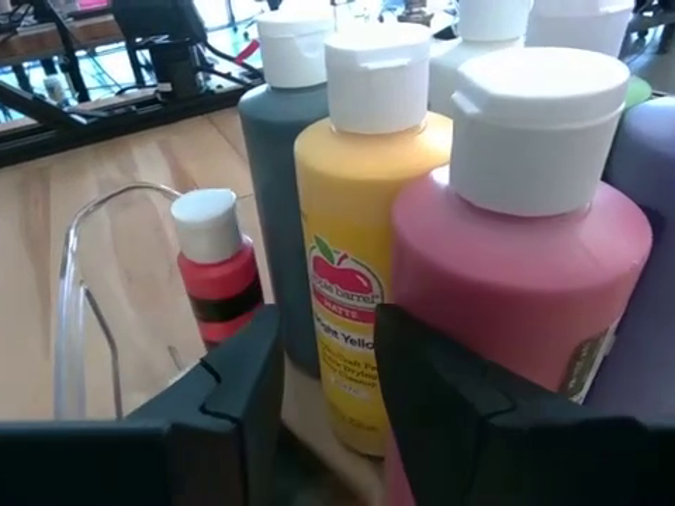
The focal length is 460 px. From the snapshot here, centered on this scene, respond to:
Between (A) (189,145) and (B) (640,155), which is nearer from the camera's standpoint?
(B) (640,155)

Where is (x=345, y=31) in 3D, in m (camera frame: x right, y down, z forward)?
(0.002, -0.058, 0.119)

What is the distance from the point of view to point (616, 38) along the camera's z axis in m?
0.139

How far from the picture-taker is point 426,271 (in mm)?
89

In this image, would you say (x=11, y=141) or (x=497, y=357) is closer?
(x=497, y=357)

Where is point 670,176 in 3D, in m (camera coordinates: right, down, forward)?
(0.079, -0.018, 0.116)

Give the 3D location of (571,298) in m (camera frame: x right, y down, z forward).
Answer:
(0.039, 0.008, 0.081)

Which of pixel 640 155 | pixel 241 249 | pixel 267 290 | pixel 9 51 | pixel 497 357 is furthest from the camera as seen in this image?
pixel 9 51

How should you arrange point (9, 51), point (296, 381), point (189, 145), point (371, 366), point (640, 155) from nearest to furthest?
1. point (640, 155)
2. point (371, 366)
3. point (296, 381)
4. point (189, 145)
5. point (9, 51)

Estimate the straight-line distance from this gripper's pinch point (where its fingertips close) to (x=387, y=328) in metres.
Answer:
0.016

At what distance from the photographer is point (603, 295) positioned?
82 millimetres

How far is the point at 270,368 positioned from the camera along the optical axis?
0.262 ft

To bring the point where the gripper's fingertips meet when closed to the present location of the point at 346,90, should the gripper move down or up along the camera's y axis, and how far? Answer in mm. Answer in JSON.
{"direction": "up", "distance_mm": 58}

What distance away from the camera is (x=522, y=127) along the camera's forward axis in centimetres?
7.4

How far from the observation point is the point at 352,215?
12.2 cm

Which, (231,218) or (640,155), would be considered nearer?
(640,155)

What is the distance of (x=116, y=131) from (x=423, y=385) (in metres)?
0.542

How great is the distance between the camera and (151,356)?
24.6 cm

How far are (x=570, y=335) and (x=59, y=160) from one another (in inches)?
20.66

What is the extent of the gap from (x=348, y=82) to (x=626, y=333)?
0.360ft

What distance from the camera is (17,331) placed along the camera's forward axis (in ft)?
0.874

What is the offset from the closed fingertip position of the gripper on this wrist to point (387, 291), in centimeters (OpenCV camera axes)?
(1.4, -0.6, 2.7)

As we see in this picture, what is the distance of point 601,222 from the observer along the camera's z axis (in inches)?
3.34

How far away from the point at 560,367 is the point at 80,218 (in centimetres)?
38.1

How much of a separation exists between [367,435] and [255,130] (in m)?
0.126

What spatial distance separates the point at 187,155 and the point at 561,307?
429mm

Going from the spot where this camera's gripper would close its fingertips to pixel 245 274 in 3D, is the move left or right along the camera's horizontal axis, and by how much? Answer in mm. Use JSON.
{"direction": "left", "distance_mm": 38}
